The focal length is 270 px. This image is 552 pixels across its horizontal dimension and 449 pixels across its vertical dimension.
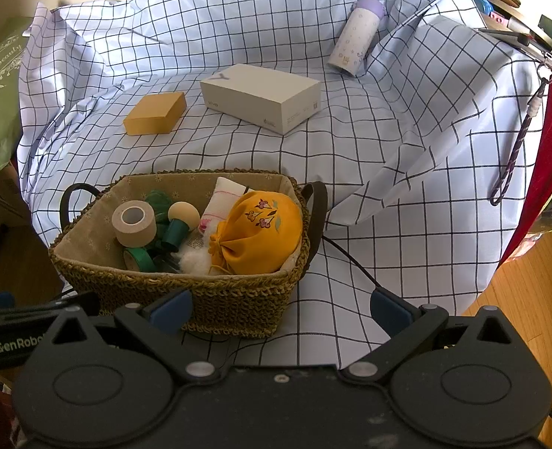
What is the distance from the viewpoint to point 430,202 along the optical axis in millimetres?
300

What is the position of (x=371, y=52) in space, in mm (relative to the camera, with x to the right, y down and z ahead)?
(186, -338, 448)

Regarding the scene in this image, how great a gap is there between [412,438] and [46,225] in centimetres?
50.4

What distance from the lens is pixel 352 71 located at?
0.45 meters

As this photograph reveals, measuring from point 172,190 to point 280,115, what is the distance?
16.4cm

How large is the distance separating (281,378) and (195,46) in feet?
2.18

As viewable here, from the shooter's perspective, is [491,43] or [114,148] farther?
[114,148]

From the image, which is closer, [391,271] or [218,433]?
[218,433]

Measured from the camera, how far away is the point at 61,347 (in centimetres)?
5.1

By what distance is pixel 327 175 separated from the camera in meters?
0.32

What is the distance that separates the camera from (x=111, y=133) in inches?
16.36

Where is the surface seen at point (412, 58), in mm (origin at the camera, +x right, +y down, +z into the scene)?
(204, -250, 328)

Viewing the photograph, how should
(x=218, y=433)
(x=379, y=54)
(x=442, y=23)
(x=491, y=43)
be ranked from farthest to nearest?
1. (x=379, y=54)
2. (x=442, y=23)
3. (x=491, y=43)
4. (x=218, y=433)

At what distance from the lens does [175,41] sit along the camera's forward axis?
1.655 feet

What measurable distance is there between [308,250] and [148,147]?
0.30m

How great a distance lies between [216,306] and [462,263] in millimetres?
289

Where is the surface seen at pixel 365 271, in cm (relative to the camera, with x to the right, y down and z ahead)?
(9.8, 5.2, 29.4)

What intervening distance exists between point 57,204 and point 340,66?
540 mm

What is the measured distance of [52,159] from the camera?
1.305ft

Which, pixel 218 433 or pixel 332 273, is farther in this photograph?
pixel 332 273

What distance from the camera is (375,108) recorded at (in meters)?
0.38

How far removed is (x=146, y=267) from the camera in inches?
9.98

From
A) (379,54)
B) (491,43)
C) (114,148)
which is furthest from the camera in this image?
(379,54)
